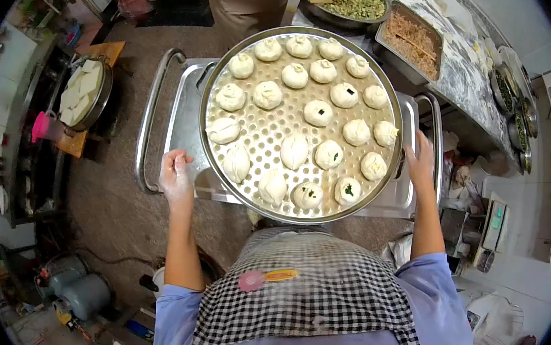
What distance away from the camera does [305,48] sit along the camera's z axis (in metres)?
0.44

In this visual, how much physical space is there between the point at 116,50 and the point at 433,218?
1.80 meters

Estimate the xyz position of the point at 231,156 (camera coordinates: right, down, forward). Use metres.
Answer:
(-0.092, -0.035, 0.426)

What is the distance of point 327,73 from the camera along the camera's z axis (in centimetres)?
43.0

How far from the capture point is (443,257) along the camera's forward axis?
0.913 ft

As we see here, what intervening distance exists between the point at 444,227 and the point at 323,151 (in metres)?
1.67

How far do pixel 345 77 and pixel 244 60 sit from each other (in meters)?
0.27

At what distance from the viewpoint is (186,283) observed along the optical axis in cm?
31.7

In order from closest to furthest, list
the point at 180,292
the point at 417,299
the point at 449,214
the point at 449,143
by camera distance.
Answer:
the point at 417,299 → the point at 180,292 → the point at 449,143 → the point at 449,214

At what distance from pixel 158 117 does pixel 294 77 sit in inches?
16.60

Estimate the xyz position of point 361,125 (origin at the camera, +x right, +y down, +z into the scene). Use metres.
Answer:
(0.196, -0.107, 0.429)

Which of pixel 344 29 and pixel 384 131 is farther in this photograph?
pixel 344 29

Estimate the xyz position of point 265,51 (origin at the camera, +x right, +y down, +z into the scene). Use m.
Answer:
(-0.024, -0.290, 0.432)

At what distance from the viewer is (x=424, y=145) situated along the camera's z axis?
0.37 metres

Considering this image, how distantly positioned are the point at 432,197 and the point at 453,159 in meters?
1.64

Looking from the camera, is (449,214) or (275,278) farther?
(449,214)

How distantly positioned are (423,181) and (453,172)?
5.333 ft

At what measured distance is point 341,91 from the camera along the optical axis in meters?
0.43

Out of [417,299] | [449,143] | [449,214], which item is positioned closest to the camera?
[417,299]

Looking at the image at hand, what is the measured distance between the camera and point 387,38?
0.46 metres

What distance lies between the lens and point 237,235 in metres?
1.25

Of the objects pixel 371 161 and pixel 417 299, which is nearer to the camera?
pixel 417 299

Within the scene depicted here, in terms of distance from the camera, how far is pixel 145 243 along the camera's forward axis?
1197 mm
